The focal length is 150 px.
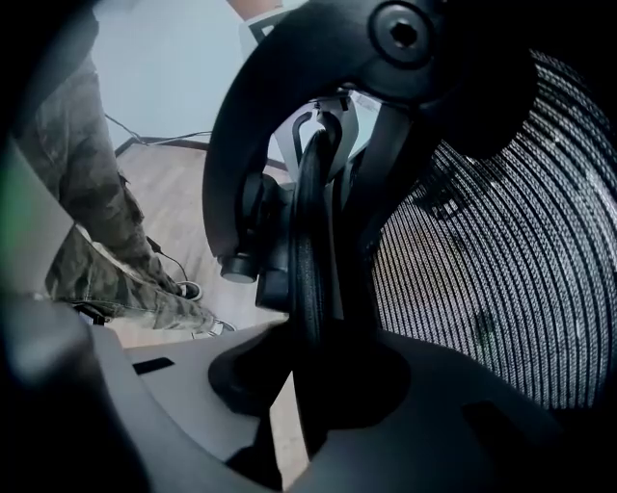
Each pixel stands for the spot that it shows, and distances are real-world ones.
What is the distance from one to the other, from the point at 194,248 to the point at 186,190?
1.959 feet

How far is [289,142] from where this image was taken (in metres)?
0.14

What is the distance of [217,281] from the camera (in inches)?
31.36

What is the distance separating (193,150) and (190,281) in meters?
1.52

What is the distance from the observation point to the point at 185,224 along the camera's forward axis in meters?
0.86

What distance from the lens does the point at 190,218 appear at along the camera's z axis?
0.90m

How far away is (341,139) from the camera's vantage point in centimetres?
14.2

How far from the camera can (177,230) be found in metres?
0.82

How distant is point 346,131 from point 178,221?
1229 millimetres

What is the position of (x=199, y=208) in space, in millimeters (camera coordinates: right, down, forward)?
(-864, -296, 961)

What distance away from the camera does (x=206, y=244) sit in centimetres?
87.3

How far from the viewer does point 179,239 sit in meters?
0.80

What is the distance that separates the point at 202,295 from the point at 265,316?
397 mm

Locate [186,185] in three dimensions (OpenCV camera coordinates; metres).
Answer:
(-1.082, -0.536, 1.000)

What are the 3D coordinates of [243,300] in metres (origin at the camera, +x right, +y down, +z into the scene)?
(-0.403, 0.332, 0.811)

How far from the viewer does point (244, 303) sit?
80.5 centimetres

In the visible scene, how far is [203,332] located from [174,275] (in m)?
0.39
